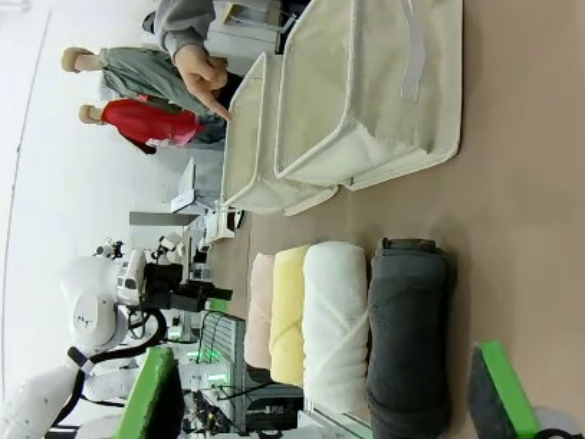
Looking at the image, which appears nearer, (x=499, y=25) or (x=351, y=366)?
(x=499, y=25)

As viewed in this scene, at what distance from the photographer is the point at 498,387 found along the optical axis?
0.400 feet

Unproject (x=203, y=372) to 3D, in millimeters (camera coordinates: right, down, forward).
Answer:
(-422, 706, 2348)

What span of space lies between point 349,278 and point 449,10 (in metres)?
0.342

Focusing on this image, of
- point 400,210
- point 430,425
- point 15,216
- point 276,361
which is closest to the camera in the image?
point 430,425

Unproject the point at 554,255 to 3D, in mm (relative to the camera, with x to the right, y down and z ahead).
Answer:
(206, 28, 376)

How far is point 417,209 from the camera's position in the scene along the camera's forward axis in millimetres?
587

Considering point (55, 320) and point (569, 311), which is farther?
point (55, 320)

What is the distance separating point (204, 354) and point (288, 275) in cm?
217.8

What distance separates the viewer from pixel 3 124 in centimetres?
507.8

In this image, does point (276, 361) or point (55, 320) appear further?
point (55, 320)

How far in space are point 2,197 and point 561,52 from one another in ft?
18.632

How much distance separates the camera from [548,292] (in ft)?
1.236

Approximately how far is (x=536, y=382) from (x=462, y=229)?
0.579ft

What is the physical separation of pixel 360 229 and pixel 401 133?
25.4 centimetres

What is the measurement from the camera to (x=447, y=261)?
1.697ft

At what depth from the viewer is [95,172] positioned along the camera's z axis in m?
5.471

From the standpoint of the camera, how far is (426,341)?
18.76 inches

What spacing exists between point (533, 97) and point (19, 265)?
5.541m

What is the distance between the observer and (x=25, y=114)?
5190 mm

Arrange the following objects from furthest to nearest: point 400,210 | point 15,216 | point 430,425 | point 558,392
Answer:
point 15,216, point 400,210, point 430,425, point 558,392

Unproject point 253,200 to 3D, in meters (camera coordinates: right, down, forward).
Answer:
(-0.069, -0.033, 0.923)

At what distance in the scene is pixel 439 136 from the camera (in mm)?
515
